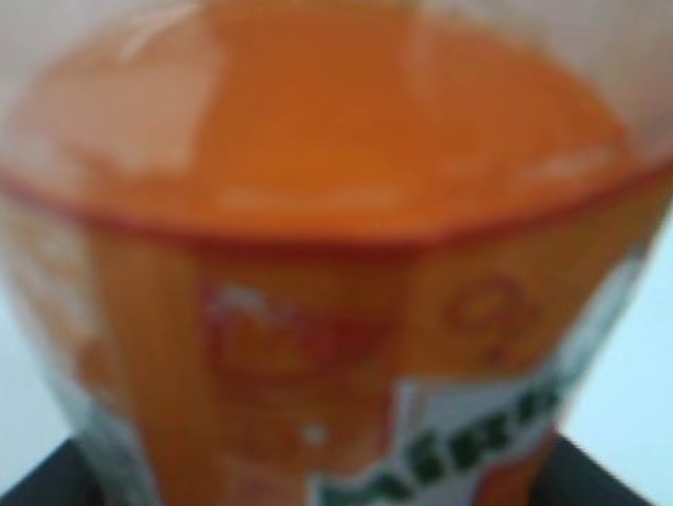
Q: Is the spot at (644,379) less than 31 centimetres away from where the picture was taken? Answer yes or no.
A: Yes
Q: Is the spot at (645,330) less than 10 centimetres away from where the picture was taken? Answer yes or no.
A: No
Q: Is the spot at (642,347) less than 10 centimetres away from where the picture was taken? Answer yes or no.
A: No
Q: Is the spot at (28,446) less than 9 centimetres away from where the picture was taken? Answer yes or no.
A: No
